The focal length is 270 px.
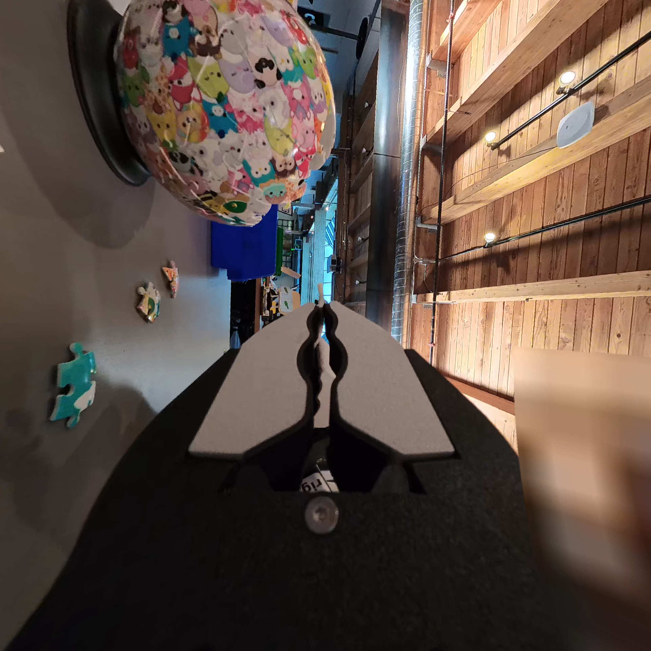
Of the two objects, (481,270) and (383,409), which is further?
(481,270)

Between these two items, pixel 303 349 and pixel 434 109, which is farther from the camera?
pixel 434 109

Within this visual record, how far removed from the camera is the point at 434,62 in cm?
421.4

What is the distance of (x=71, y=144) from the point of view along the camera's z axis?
12.8 cm

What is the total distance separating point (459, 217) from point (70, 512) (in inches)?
185.10

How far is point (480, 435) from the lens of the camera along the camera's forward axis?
0.067 meters

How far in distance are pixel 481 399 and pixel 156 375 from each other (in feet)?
11.541

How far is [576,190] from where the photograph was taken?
2.478m

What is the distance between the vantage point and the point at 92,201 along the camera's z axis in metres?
0.144

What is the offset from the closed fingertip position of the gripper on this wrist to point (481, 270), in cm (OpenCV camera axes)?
(202.9, -71.0, 340.5)

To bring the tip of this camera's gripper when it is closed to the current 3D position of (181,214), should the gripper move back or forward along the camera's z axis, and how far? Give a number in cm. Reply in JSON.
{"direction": "forward", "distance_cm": 14.3}

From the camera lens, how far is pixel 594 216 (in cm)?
226.1

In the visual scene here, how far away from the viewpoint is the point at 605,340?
2218 mm

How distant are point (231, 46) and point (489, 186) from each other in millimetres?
3721

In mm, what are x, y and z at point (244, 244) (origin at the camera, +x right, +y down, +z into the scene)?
(-129, -129, 439)

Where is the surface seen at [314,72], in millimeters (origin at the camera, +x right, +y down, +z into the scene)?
(-6, -134, 144)

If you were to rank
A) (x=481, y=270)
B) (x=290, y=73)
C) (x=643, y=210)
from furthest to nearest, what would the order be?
(x=481, y=270) → (x=643, y=210) → (x=290, y=73)

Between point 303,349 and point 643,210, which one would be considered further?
point 643,210

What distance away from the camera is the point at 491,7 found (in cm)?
345.9

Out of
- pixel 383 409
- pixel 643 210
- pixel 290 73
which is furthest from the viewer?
pixel 643 210

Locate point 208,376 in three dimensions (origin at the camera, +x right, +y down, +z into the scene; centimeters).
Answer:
(-3.6, 1.6, 8.4)

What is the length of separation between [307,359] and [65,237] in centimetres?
12.8

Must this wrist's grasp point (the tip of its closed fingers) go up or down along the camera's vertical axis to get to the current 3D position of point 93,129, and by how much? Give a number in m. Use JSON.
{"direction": "up", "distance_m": 0.090}

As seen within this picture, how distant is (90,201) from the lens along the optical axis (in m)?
0.143

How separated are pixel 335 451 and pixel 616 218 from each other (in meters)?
3.263

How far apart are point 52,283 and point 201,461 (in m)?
0.118

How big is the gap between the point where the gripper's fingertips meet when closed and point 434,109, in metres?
5.684
